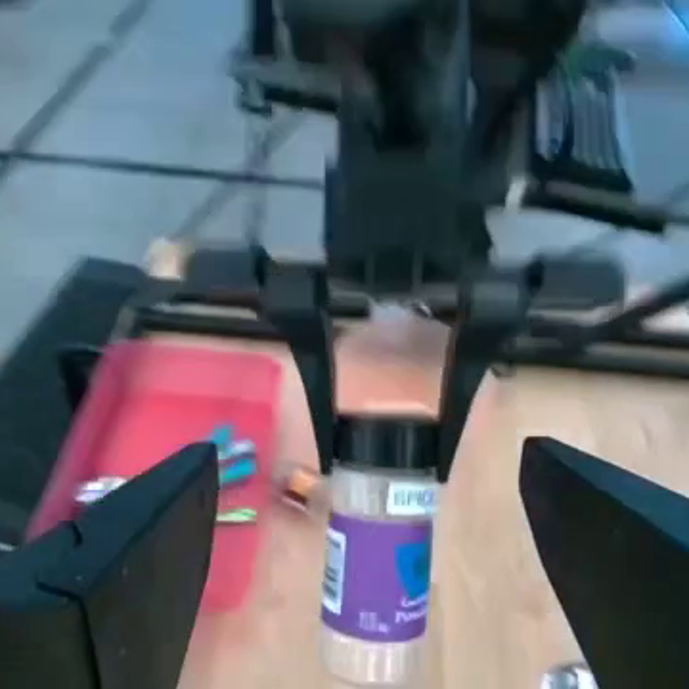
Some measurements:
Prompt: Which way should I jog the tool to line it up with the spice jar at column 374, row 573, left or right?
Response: right

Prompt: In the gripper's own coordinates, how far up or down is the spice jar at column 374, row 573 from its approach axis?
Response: 11.4 cm down

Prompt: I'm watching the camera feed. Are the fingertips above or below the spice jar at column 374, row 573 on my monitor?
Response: above

